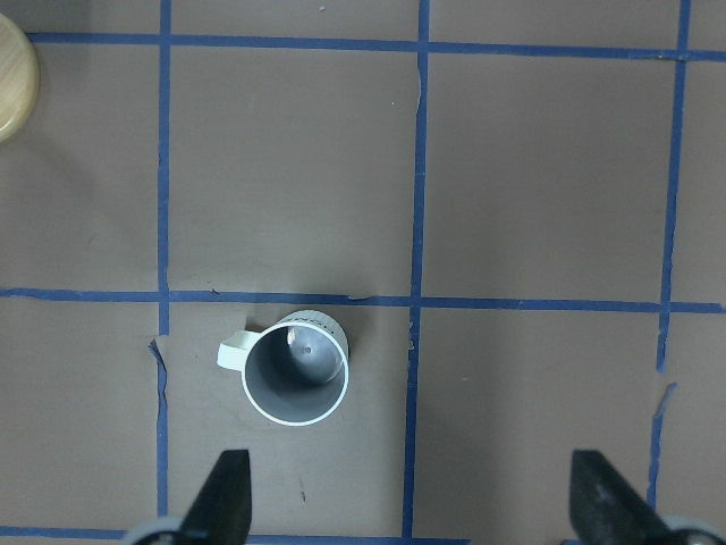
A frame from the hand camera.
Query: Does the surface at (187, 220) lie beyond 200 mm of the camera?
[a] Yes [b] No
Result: [a]
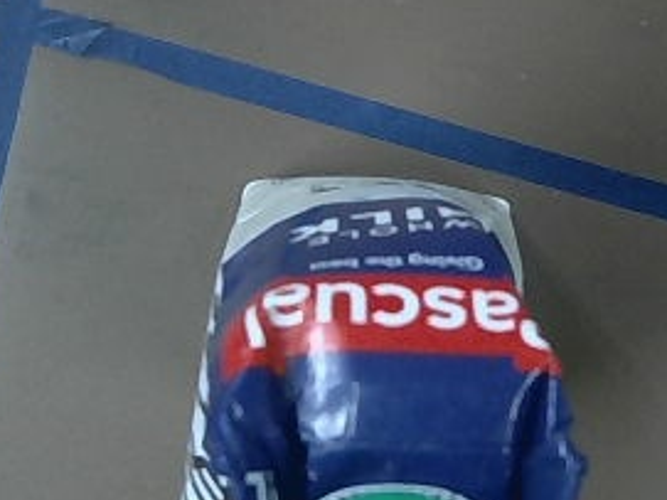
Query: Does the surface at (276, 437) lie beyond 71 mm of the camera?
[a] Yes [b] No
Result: [a]
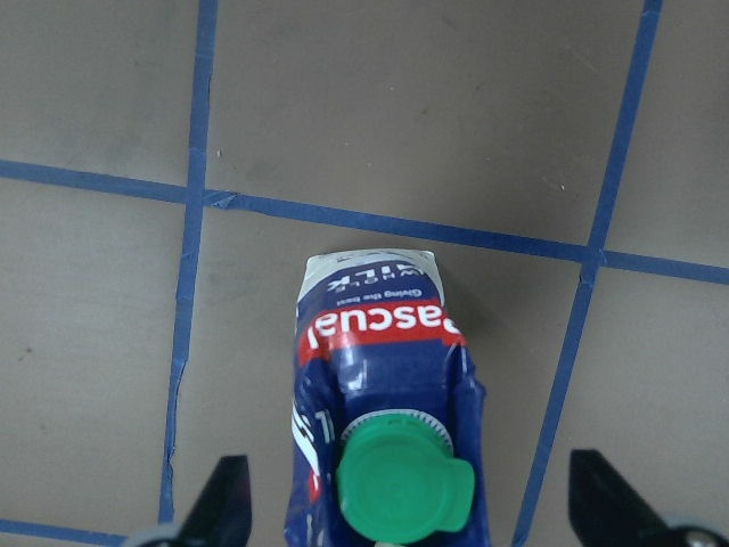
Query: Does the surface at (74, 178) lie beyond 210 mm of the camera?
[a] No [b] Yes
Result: [b]
